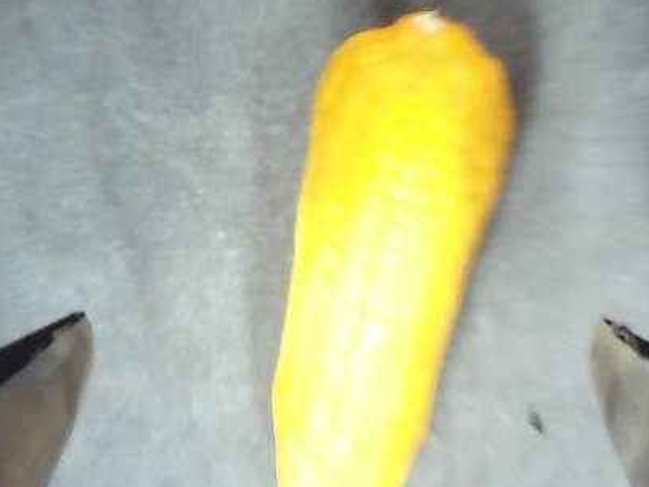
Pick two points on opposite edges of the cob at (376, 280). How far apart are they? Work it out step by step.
Actual size ≈ 4.2 cm
Opposite edges: (292, 267), (463, 294)
Size in pixels = sqrt((463 - 292)^2 + (294 - 267)^2) = 173 px
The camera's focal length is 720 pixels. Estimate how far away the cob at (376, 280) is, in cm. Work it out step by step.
Distance from the camera = focal length * actual size / size in pixels = 720 * 4.2 / 173 = 17.5 cm
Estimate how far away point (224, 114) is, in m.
0.204
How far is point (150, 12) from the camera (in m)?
0.205
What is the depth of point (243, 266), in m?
0.212
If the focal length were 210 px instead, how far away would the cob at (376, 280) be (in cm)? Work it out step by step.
Distance from the camera = focal length * actual size / size in pixels = 210 * 4.2 / 173 = 5.1 cm
